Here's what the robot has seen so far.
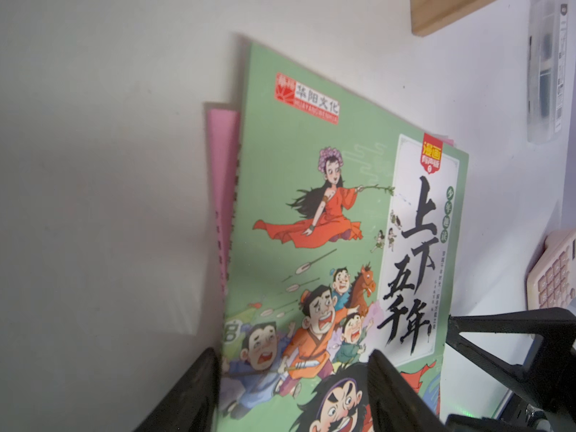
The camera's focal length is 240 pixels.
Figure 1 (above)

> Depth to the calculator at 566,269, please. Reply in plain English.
The depth is 0.327 metres.
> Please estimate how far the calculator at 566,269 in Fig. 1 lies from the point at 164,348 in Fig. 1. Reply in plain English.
Roughly 0.497 metres in a straight line.
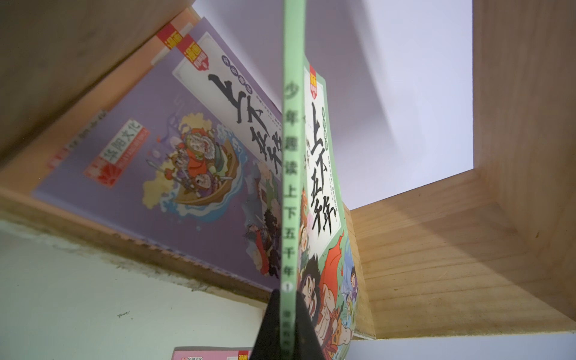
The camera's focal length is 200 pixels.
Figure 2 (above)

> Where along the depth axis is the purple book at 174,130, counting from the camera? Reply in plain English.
Roughly 0.110 metres.
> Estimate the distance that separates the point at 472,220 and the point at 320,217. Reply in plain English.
~0.273 metres
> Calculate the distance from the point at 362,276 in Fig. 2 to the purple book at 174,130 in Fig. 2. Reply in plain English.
Straight line: 0.341 metres.
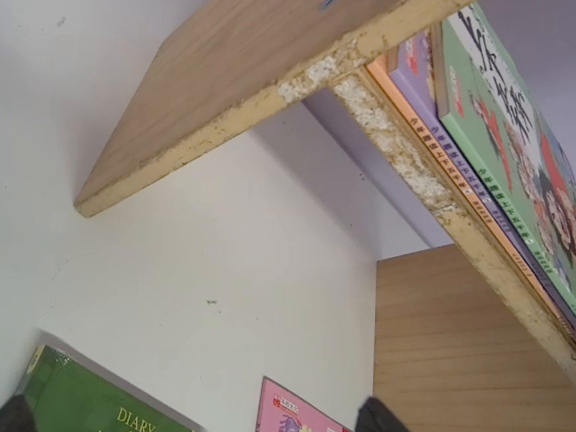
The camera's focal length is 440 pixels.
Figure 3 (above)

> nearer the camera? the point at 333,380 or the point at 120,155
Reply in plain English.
Should be the point at 120,155.
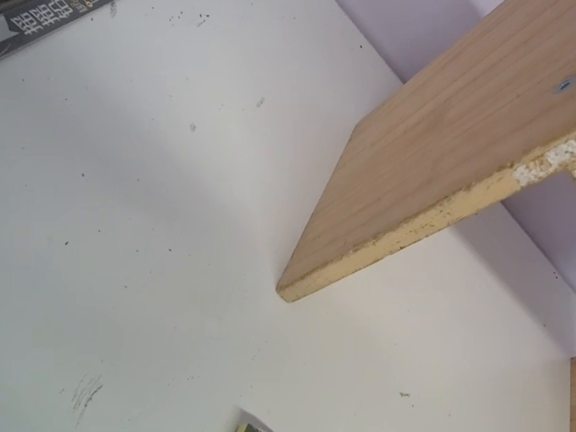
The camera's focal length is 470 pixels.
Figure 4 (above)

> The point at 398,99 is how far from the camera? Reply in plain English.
About 0.402 metres.
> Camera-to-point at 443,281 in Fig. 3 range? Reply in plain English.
Roughly 0.560 metres from the viewpoint.
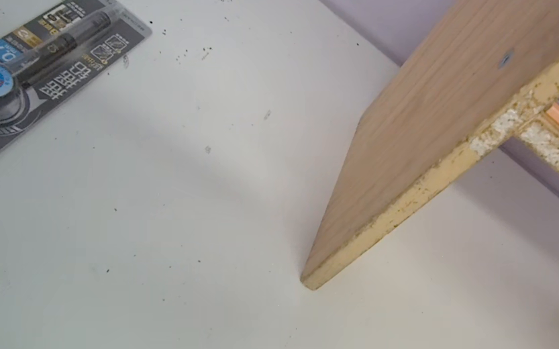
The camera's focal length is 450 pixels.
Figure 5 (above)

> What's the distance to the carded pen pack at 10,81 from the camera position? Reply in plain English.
It's roughly 0.340 metres from the lens.
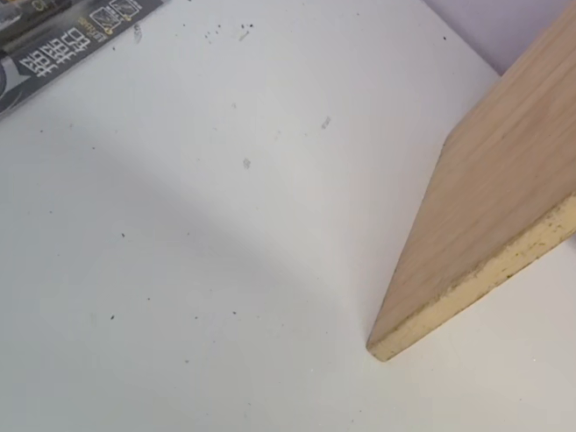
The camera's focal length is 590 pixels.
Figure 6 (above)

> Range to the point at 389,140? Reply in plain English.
Around 0.429 metres.
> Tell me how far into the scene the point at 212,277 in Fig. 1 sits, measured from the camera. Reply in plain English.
Its depth is about 0.090 metres.
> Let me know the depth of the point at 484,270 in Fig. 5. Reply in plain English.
0.439 metres from the camera.
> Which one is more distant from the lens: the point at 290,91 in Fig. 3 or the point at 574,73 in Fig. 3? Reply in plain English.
The farther one is the point at 574,73 in Fig. 3.
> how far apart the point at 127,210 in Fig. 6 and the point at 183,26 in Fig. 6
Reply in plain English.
It's about 0.130 metres.
